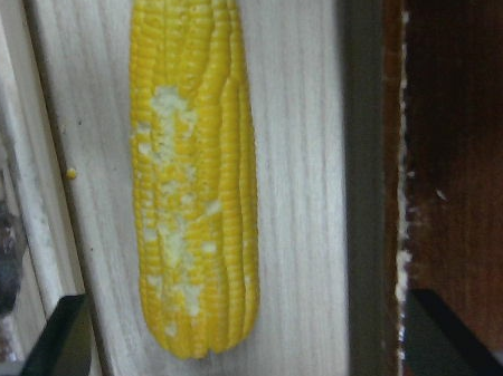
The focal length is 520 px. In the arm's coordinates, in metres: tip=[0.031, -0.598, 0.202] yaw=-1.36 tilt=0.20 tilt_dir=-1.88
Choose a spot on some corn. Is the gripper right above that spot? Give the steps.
Corn: at (191, 118)
Spot straight below the gripper: (219, 251)
Gap right in the image ~ -0.009 m
Gap up in the image ~ 0.052 m
Image right, in the arm's axes = (cos(yaw), sin(yaw)) = (cos(-1.36), sin(-1.36)) = (0.209, -0.978)
Image up, in the arm's axes = (-sin(yaw), cos(yaw)) = (0.978, 0.209)
Move = gap right * image right + gap up * image up = -0.009 * (0.209, -0.978) + 0.052 * (0.978, 0.209) = (0.049, 0.020) m
Goal = tip + move = (0.031, -0.598) + (0.049, 0.020) = (0.080, -0.578) m
Distance to move = sqrt(0.049**2 + 0.020**2) = 0.053 m
Lined up (within 0.02 m)? 0.053 >= 0.02, so no
